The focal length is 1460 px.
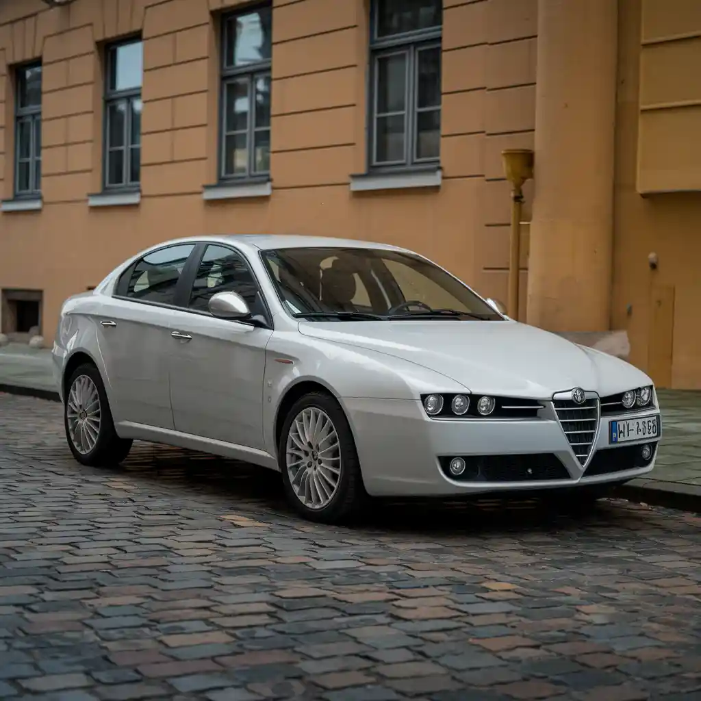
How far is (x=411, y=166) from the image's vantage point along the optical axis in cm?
1611

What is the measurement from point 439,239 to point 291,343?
8.25 metres

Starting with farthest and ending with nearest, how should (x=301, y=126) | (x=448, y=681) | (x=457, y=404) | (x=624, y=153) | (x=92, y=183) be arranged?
(x=92, y=183), (x=301, y=126), (x=624, y=153), (x=457, y=404), (x=448, y=681)

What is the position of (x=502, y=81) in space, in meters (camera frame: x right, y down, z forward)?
(1.53, -2.71, 14.73)

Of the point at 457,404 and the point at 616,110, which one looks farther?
the point at 616,110

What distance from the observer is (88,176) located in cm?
2188

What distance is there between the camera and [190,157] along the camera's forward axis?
19469mm

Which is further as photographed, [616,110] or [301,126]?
[301,126]

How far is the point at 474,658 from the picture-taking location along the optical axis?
467 centimetres

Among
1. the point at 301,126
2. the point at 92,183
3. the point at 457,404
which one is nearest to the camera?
the point at 457,404

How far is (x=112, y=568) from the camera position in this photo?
601 cm

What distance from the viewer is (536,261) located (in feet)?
46.0

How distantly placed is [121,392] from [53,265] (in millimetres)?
14347

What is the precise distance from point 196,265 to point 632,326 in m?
6.48

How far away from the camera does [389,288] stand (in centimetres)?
829

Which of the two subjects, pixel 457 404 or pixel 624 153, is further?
pixel 624 153

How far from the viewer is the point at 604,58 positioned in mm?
13727

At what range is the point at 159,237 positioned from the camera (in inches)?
789

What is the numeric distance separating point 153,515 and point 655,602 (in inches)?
112

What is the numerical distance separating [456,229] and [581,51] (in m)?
2.49

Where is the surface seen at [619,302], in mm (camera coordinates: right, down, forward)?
(2587, -465, 14102)

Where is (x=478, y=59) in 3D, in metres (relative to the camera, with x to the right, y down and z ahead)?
(1.31, -2.99, 15.08)

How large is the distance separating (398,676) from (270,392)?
3.28 meters
